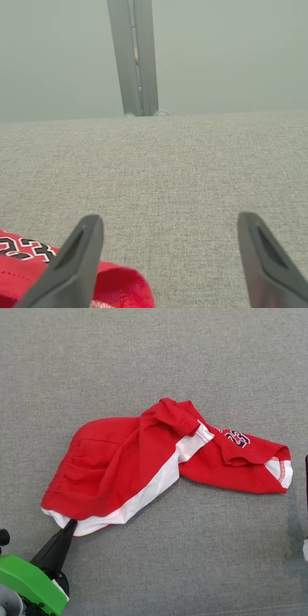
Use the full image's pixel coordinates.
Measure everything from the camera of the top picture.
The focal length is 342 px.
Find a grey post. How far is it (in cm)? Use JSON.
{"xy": [130, 32], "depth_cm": 61.9}
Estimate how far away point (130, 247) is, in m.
0.209
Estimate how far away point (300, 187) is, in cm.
24.8
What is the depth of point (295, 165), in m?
0.274
